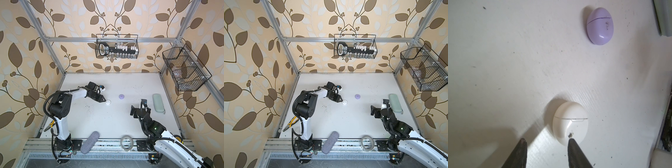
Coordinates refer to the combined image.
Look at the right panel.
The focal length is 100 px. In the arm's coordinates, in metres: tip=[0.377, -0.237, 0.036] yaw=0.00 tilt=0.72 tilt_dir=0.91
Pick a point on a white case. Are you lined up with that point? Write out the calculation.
White case: at (570, 122)
Spot straight below the gripper: (538, 137)
Gap right in the picture ≈ 0.030 m
Gap up in the picture ≈ 0.016 m
Picture right, in the arm's axes = (cos(yaw), sin(yaw)) = (cos(0.00), sin(0.00)) = (1.000, 0.000)
Picture up, in the arm's axes = (-sin(yaw), cos(yaw)) = (0.000, 1.000)
Move = gap right × picture right + gap up × picture up = 0.030 × (1.000, 0.000) + 0.016 × (0.000, 1.000) = (0.030, 0.016) m
Target = tip + move = (0.377, -0.237) + (0.030, 0.016) = (0.407, -0.221) m
Length of the move = √(0.030² + 0.016²) = 0.034 m
Lined up (within 0.02 m)? 0.034 ≥ 0.02, so no
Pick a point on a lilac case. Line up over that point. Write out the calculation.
Lilac case: at (600, 25)
Spot straight below the gripper: (538, 137)
Gap right in the picture ≈ 0.081 m
Gap up in the picture ≈ 0.135 m
Picture right, in the arm's axes = (cos(yaw), sin(yaw)) = (cos(0.00), sin(0.00)) = (1.000, 0.000)
Picture up, in the arm's axes = (-sin(yaw), cos(yaw)) = (0.000, 1.000)
Move = gap right × picture right + gap up × picture up = 0.081 × (1.000, 0.000) + 0.135 × (0.000, 1.000) = (0.081, 0.135) m
Target = tip + move = (0.377, -0.237) + (0.081, 0.135) = (0.458, -0.102) m
Length of the move = √(0.081² + 0.135²) = 0.157 m
Lined up before the move (within 0.02 m)? 0.157 ≥ 0.02, so no
